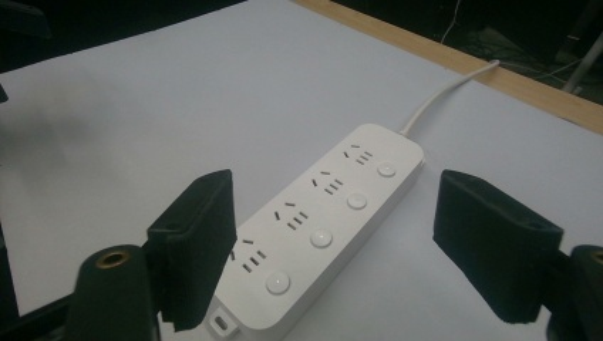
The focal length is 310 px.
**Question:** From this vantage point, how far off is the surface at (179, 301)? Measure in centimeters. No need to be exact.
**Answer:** The surface at (179, 301) sits about 7 cm away.

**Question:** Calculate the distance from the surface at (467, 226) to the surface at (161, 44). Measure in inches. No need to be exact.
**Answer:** roughly 21 in

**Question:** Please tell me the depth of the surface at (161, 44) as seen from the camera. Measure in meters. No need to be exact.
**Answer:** I'd estimate 0.48 m.

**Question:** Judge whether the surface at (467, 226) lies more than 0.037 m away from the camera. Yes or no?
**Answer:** Yes.

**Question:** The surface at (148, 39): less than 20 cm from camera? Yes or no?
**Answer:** No.

